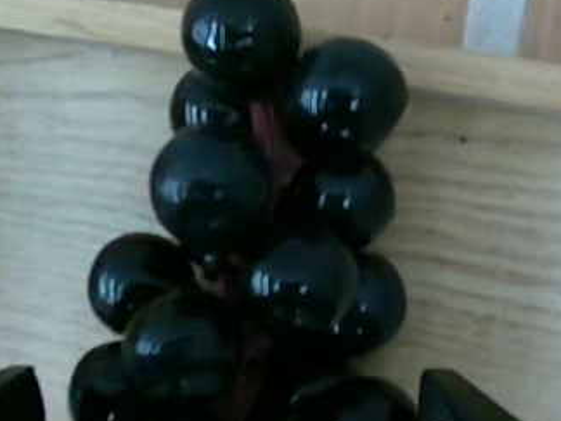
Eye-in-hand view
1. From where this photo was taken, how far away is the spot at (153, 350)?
About 110 mm.
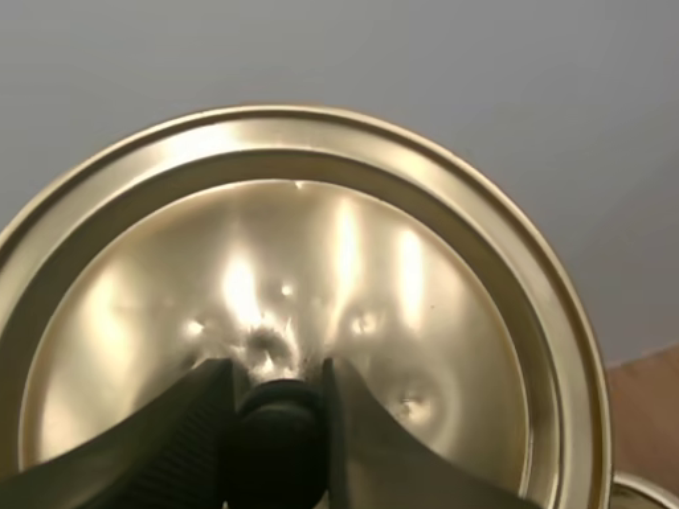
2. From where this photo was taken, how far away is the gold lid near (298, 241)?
About 144 mm.
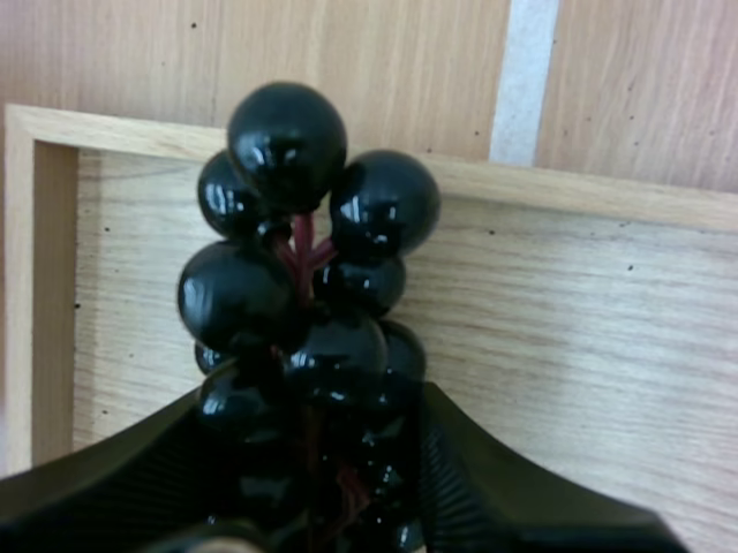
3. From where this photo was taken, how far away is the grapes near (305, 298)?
About 96 mm.
